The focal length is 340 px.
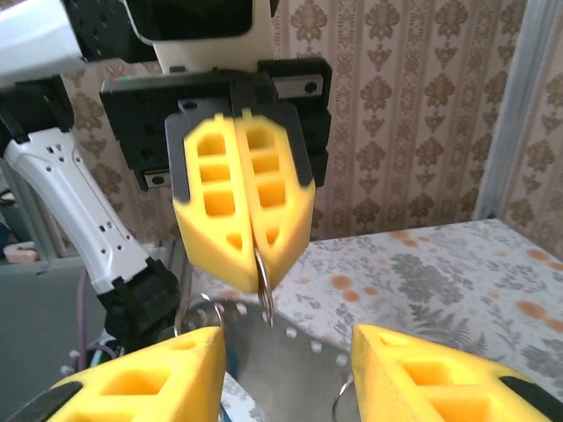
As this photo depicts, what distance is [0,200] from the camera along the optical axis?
72.9cm

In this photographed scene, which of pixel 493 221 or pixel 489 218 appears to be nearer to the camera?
pixel 493 221

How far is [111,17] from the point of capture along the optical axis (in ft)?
0.71

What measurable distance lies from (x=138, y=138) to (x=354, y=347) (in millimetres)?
125

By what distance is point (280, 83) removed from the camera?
0.523 ft

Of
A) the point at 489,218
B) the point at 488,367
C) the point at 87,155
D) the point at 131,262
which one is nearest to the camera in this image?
the point at 488,367

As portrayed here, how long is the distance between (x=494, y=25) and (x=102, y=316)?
36.04 inches

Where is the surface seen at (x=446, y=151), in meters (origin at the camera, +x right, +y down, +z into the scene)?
(0.377, -0.137, 0.793)

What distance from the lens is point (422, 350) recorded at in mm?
74

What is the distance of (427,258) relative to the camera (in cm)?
68.1

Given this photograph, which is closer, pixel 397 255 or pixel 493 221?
pixel 397 255

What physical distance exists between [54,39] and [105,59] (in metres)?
0.07

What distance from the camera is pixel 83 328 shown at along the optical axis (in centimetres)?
39.4

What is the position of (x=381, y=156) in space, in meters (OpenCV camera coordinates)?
(0.218, -0.123, 0.770)

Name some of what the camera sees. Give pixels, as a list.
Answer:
- keyring (264,294)

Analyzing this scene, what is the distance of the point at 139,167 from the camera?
166 mm

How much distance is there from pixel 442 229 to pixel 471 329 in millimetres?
302

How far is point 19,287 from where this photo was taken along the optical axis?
2.083ft
